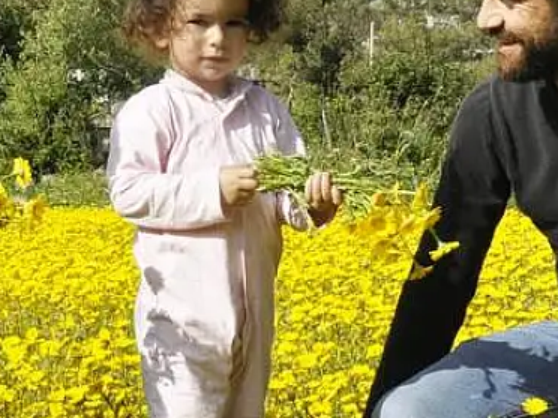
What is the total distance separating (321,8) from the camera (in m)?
37.2

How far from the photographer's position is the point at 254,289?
11.0ft

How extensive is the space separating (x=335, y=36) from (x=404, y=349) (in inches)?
1349

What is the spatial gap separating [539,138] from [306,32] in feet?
105

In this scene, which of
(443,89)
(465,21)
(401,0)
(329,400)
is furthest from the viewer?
(401,0)

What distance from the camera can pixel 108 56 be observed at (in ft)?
84.7

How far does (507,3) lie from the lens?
318 centimetres

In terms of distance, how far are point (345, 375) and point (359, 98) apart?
21989 millimetres

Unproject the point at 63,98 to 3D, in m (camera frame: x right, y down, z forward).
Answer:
(-3.58, -1.85, 23.68)

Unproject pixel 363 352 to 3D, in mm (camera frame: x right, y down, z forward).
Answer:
(277, 476, 4824)

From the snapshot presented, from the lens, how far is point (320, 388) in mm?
4039

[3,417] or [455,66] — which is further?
[455,66]

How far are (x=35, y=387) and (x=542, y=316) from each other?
1941 mm

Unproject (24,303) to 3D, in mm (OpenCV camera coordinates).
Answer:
(-1079, 403, 6042)

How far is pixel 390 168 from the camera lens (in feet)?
9.61

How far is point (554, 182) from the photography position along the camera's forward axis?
11.1 feet

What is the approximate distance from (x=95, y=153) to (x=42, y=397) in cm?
1985

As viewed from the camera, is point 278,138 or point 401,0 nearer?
point 278,138

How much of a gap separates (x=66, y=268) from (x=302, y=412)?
300 cm

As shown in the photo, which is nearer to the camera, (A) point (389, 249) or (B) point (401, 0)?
(A) point (389, 249)

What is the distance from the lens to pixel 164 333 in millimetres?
3295

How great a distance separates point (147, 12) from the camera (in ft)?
12.0

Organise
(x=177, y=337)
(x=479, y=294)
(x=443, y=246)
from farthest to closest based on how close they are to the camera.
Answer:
(x=479, y=294), (x=177, y=337), (x=443, y=246)
